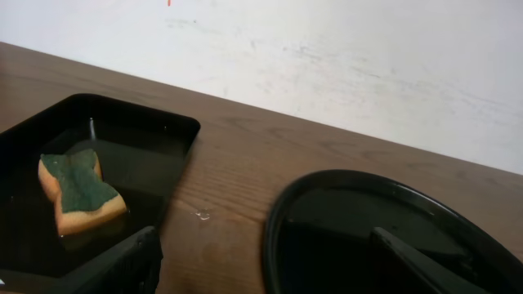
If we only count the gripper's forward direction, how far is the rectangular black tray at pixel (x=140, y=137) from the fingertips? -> About 291 millimetres.
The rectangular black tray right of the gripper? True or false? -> False.
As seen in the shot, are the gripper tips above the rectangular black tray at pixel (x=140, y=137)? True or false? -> False.
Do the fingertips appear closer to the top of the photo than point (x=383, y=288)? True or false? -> True.
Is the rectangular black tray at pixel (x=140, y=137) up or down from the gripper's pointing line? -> Down.
